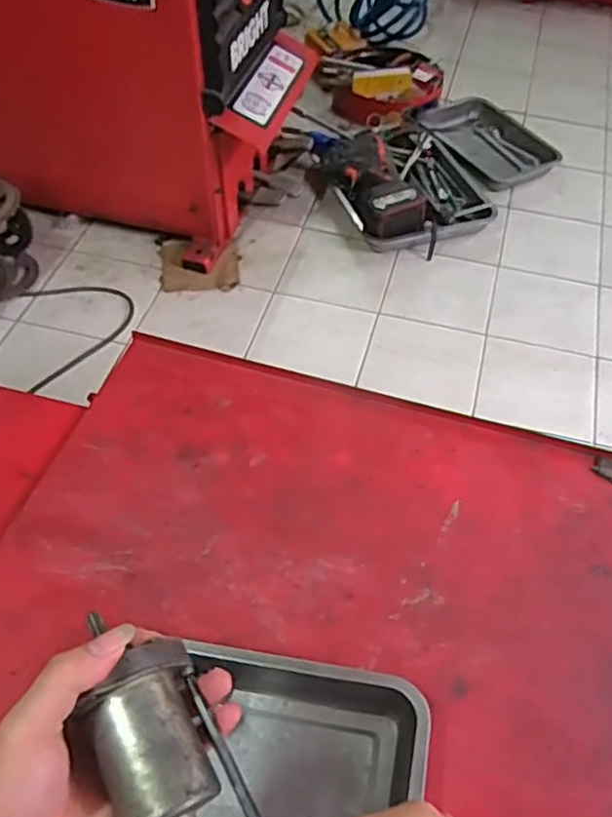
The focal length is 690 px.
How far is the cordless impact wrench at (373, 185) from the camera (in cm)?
136.5
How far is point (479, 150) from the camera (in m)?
1.544
